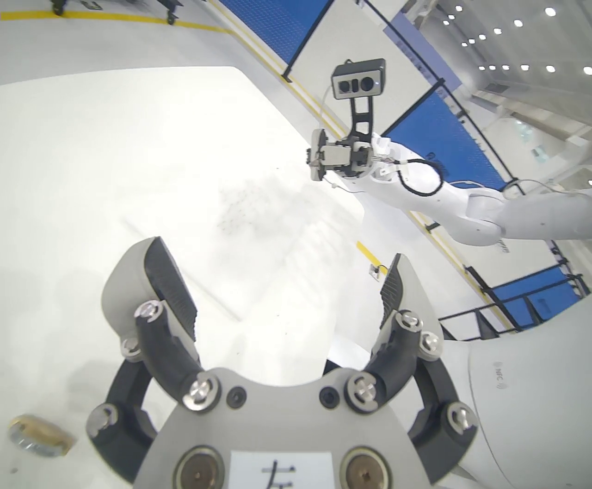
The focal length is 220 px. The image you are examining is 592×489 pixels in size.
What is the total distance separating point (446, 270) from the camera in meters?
2.941

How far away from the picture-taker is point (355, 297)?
1.589m

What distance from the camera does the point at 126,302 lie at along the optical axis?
8.0cm

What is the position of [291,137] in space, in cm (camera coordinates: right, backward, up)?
(1.0, -62.4, 30.4)

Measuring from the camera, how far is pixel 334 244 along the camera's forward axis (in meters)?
0.515

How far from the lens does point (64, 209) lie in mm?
229

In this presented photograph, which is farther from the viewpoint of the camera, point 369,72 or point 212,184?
point 212,184

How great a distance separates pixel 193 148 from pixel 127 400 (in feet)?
1.302

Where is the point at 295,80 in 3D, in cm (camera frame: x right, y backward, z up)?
(8.3, -257.2, 194.5)

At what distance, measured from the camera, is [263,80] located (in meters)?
2.237

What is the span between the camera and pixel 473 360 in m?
0.319

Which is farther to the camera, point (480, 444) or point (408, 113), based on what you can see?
point (408, 113)

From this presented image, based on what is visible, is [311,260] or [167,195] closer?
[167,195]

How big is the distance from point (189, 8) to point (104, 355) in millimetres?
3193

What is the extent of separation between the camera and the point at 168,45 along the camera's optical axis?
158.9 cm

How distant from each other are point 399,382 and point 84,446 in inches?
10.25

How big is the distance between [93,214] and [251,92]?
0.541m

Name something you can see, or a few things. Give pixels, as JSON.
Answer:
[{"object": "brass padlock", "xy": [40, 436]}]
